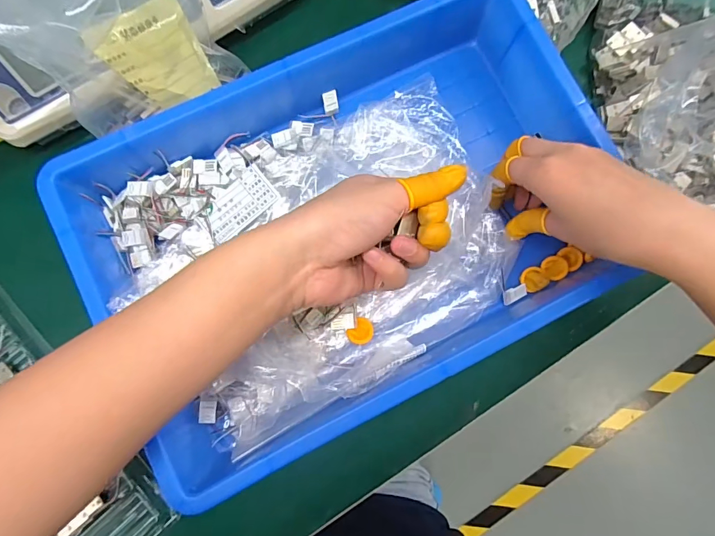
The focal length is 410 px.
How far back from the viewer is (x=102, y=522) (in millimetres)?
300

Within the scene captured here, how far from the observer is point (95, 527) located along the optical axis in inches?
11.82

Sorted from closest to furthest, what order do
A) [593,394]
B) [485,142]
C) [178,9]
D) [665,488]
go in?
[178,9], [485,142], [665,488], [593,394]

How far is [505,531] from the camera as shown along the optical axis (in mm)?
1015

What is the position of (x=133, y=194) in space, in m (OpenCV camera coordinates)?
(-0.170, -0.056, 0.316)

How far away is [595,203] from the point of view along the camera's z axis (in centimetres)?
24.2

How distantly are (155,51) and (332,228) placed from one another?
7.71 inches

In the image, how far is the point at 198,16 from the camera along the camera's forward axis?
11.55 inches

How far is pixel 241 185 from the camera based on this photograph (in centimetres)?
30.6

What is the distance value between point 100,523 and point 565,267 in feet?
1.29

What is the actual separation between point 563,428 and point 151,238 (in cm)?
110.1

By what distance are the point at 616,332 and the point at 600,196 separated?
1.02 meters

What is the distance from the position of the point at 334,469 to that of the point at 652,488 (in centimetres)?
98.7

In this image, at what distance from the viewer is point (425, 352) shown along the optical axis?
307mm

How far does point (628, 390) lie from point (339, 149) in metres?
1.12

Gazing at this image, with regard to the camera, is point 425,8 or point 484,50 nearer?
point 425,8

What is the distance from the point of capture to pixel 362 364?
30.1cm

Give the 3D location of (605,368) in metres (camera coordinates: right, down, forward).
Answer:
(0.656, 0.264, 1.089)

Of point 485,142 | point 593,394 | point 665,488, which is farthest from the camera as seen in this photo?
point 593,394

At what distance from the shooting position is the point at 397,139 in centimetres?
32.0

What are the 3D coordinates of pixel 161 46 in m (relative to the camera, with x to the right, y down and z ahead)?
(-0.135, -0.154, 0.285)

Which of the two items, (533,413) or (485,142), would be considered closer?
(485,142)

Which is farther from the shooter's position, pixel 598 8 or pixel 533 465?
pixel 533 465
